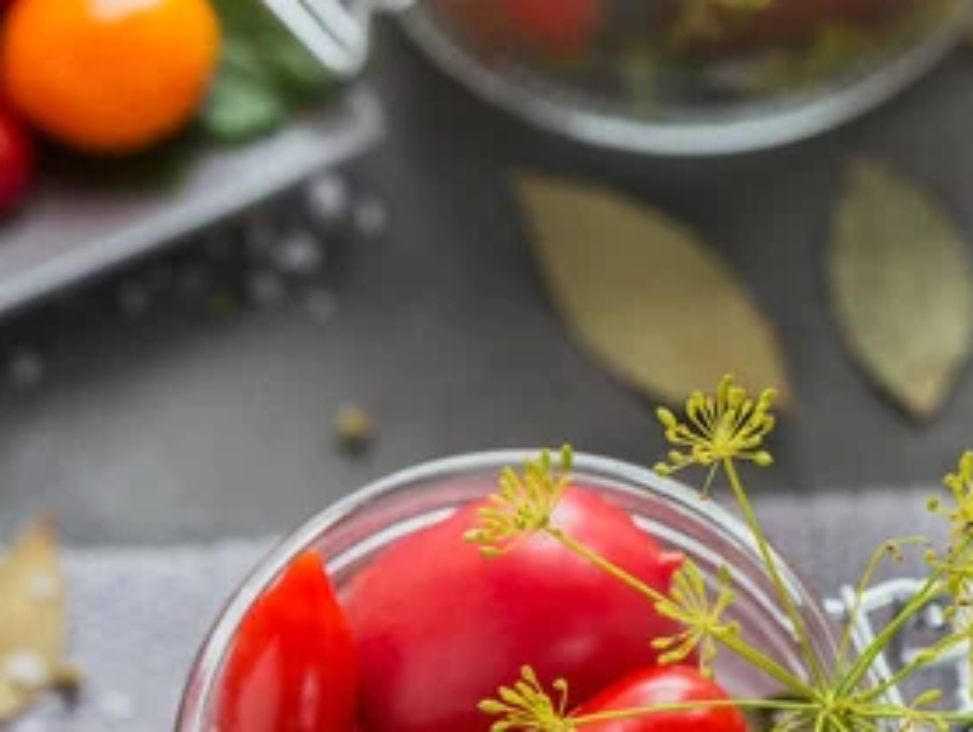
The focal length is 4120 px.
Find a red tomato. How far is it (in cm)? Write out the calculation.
Pixel: (495, 628)
Edges: (362, 695), (659, 548)
Apparent size = √((659 - 362)² + (695 - 548)²) = 331 px
Physical size ≈ 4.6 cm
Distance = focal length · physical size / apparent size = 4120 · 4.6 / 331 = 57.3 cm
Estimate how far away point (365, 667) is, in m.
0.585
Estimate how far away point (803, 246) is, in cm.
72.4
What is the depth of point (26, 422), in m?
0.723
